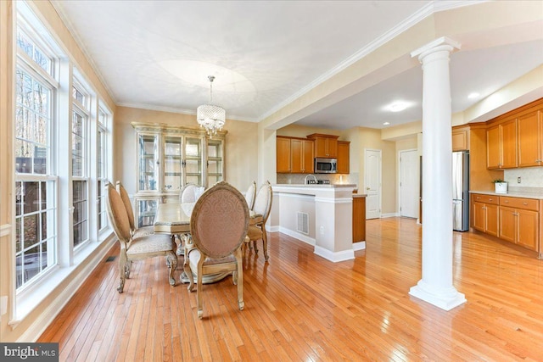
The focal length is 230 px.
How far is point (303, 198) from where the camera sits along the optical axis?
416 centimetres

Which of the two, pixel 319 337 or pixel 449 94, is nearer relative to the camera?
pixel 319 337

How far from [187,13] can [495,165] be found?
602cm

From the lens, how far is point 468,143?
4883mm

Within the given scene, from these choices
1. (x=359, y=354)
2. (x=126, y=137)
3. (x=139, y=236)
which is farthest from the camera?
(x=126, y=137)

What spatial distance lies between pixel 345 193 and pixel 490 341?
1.96 m

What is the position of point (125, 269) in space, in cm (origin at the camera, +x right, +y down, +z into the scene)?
(-152, 92, 237)

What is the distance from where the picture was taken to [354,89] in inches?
118

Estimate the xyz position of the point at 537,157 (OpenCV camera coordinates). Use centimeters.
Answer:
(430, -38, 370)

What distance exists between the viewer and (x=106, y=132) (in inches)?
161

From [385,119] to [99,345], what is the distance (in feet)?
20.5

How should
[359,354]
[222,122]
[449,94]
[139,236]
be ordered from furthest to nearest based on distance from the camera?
1. [222,122]
2. [139,236]
3. [449,94]
4. [359,354]

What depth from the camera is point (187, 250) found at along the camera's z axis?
7.50ft

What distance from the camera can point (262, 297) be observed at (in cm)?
216

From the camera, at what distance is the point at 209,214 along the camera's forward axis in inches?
72.4

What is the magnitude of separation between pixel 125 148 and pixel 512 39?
218 inches

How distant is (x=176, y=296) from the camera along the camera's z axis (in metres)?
2.20

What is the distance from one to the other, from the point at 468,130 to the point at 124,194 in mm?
6517

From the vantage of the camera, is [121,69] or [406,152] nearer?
[121,69]

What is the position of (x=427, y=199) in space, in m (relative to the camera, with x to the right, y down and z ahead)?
(1.44, 0.17, 2.12)

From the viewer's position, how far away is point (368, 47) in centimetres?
251

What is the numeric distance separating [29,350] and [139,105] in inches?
163

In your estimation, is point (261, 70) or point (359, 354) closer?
point (359, 354)
